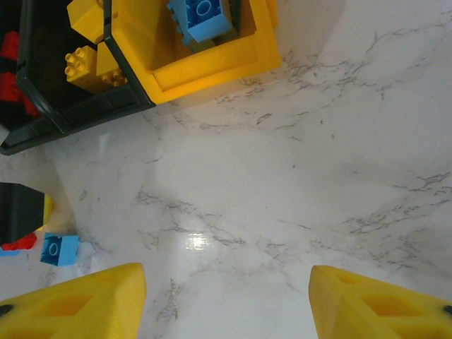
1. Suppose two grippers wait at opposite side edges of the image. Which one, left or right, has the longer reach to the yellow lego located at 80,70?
right
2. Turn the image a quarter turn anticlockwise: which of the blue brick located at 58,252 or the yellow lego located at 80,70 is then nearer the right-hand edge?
the blue brick
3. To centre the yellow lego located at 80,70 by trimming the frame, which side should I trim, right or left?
right
